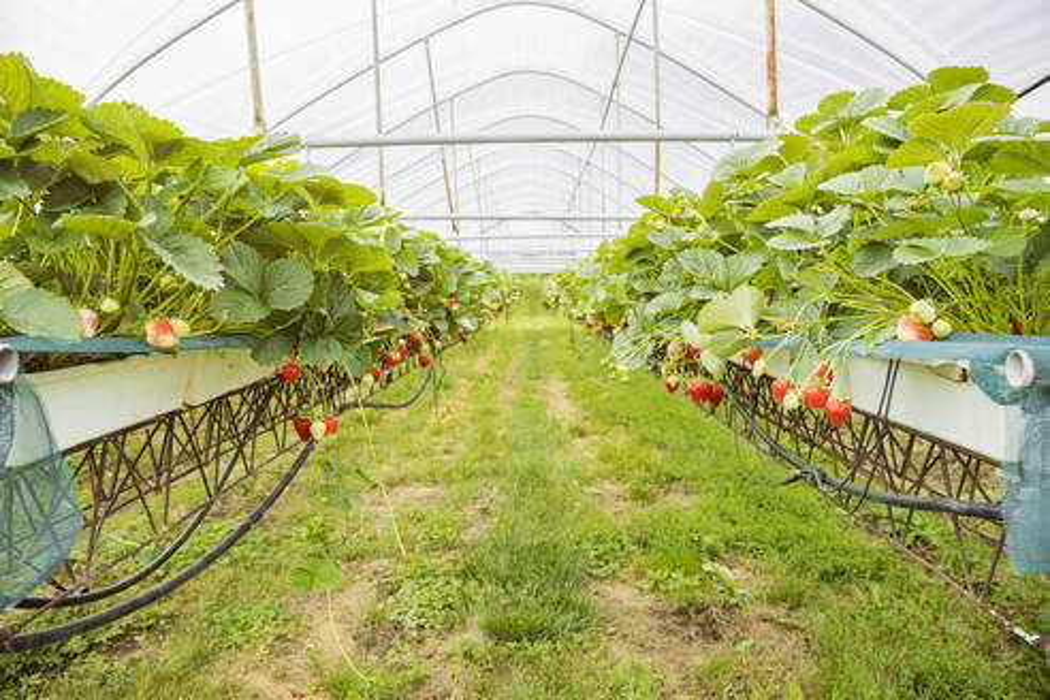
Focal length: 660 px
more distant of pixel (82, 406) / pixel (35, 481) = pixel (82, 406)
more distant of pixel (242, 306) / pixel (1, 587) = pixel (242, 306)
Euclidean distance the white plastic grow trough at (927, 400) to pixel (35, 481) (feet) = 6
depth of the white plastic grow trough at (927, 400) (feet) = 5
